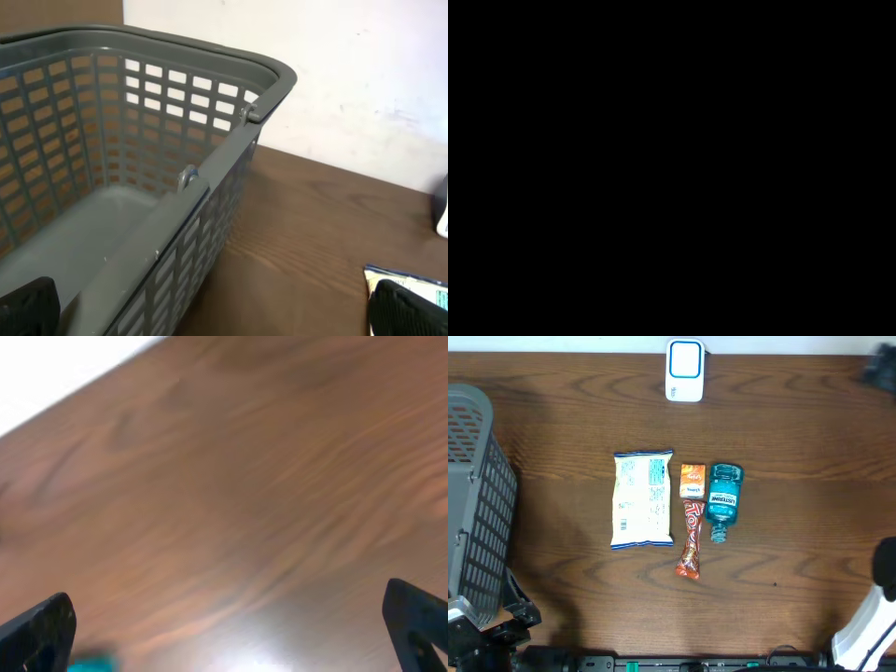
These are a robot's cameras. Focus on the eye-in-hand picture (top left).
<question>How far forward, along the gripper's axis, is the basket at 37,151 from the tips of the jaws (m)? Format: JSON</question>
<answer>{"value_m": 0.318}</answer>
<question>Relative to my gripper, is the basket at 37,151 on the left or the right? Format: JSON</question>
<answer>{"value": "left"}</answer>
